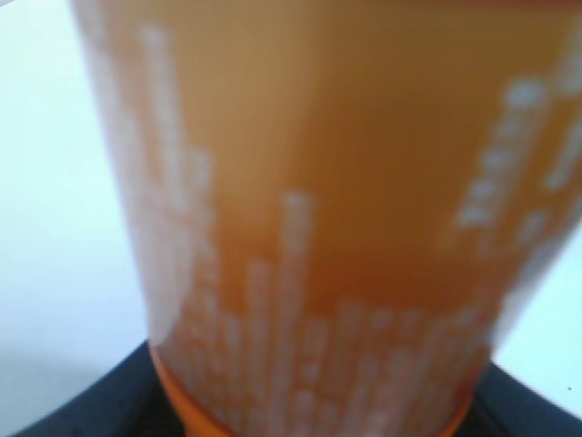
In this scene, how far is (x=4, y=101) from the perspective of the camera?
0.737ft

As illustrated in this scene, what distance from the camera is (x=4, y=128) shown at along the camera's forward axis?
0.711 ft
